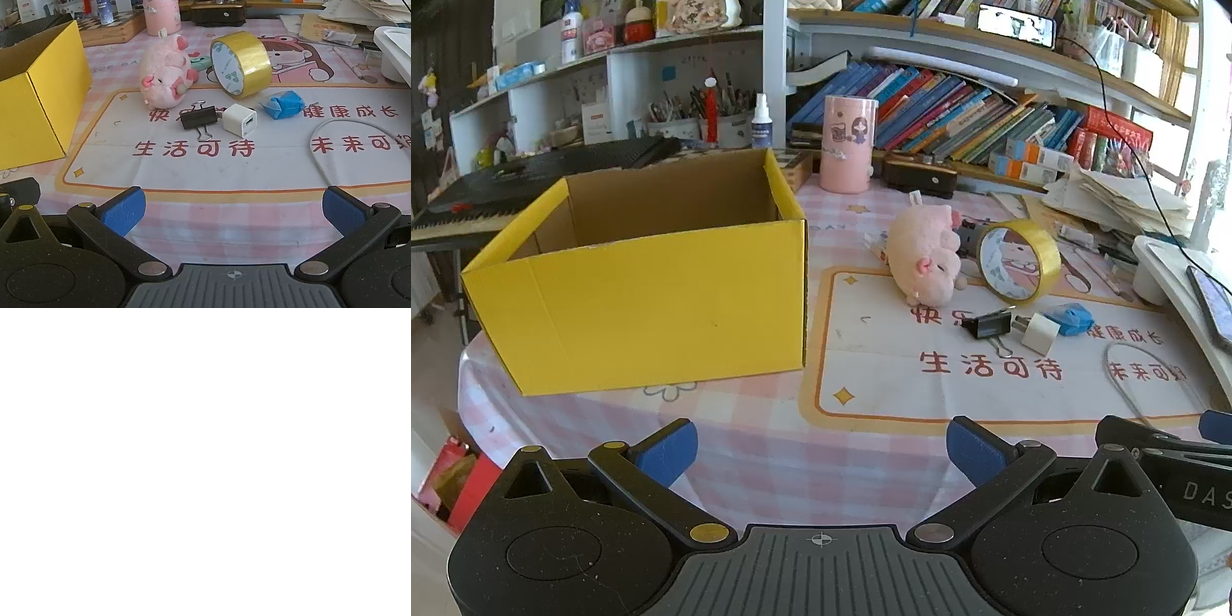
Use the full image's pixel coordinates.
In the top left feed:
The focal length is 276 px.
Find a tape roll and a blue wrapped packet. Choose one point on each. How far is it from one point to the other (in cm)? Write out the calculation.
Tape roll: pixel (241, 64), depth ≈ 32.0 cm
Blue wrapped packet: pixel (285, 104), depth ≈ 32.1 cm
Difference across the image ≈ 7.1 cm
Depth difference = 32.1 - 32.0 = 0.1 cm
Straight-line distance = √(difference across the image² + depth difference²) = √(7.1² + 0.1²) = 7.1 cm
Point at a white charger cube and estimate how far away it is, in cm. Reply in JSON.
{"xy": [239, 119], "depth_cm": 29.6}
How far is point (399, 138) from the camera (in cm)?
28.9
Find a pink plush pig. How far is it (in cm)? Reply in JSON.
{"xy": [165, 75], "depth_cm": 33.4}
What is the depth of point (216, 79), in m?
0.418
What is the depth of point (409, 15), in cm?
43.0
